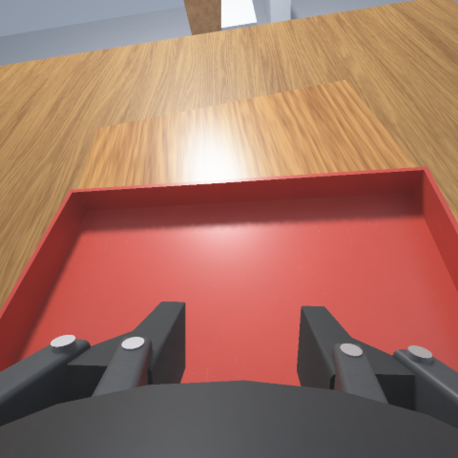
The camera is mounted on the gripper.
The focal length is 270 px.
Prompt: How far is the tray located at (263, 277) laterally from where the fingertips are?
Response: 0.6 inches to the right

Prompt: How far apart are the fingertips and the surface at (84, 125)?
Response: 16.4 inches

Prompt: how far till the fingertips are even with the tray located at (263, 277)
Response: 4.7 inches

Prompt: Fingertip proximity: the surface at (360, 104) or the surface at (453, 310)?
Response: the surface at (453, 310)

